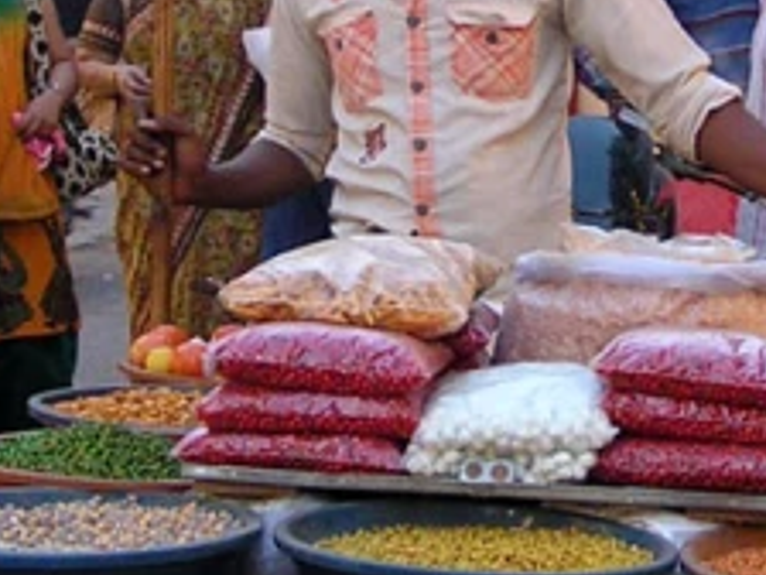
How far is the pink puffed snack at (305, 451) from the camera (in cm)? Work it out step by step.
Edges: (178, 448), (403, 456)
Actual span ~ 22.9 cm
Apparent span = sqrt((403 - 178)**2 + (456 - 448)**2) = 225 px
Focal length ~ 2590 px
Depth = focal length * actual span / apparent span = 2590 * 22.9 / 225 = 263.6 cm
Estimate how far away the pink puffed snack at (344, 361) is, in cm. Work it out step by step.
Edges: (208, 349), (449, 367)
Actual span ~ 24.7 cm
Apparent span = sqrt((449 - 208)**2 + (367 - 349)**2) = 242 px
Depth = focal length * actual span / apparent span = 2590 * 24.7 / 242 = 264.4 cm
